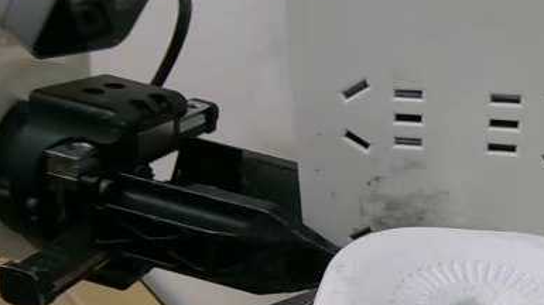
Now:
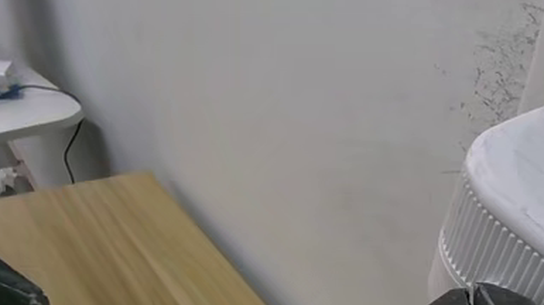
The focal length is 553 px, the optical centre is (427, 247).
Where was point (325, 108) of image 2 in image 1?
hidden
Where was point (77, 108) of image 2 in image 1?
hidden
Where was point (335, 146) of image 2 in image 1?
hidden
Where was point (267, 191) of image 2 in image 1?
hidden
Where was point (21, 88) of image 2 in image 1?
out of view
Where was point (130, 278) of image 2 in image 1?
out of view
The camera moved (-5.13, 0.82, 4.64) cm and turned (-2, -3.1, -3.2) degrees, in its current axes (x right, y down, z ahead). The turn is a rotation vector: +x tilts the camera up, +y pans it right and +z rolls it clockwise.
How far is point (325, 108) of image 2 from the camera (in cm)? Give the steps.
Same point in image 1: hidden, so can't triangulate
Depth: about 30.2 cm
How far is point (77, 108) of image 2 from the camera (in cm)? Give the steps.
Same point in image 1: hidden, so can't triangulate
Depth: about 75.3 cm
